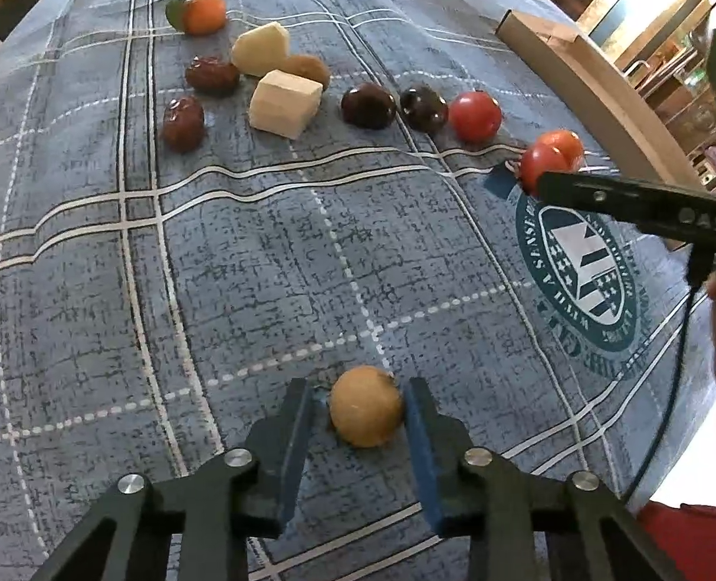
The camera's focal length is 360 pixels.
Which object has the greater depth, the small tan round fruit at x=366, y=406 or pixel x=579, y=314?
The more distant is pixel x=579, y=314.

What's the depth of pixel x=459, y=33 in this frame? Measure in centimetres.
Depth: 28.0 centimetres.

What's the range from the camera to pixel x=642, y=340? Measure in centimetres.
It's about 19.1 centimetres away.

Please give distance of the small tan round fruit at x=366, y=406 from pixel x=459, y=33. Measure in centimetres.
Close to 34.7 centimetres.

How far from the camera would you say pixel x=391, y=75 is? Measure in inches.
Around 8.3 inches.

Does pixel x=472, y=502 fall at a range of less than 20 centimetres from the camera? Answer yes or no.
Yes.

